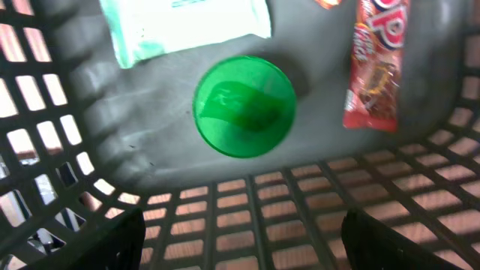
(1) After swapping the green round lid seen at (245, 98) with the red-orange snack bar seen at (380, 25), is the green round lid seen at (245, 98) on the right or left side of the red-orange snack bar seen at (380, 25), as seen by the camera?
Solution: right
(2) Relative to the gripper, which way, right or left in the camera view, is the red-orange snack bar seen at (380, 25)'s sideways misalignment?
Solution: right
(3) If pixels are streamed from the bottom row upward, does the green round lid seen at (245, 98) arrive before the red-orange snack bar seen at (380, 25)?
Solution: yes
